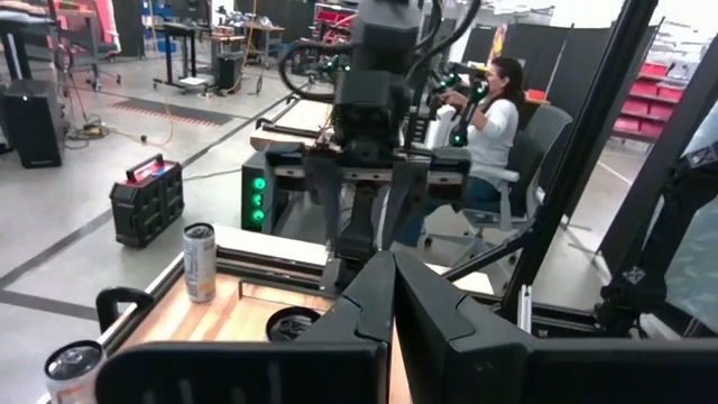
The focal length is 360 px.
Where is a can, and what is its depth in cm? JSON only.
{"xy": [200, 254], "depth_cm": 67.5}
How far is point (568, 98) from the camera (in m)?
3.476
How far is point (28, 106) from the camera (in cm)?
265.8
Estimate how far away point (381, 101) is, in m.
0.281
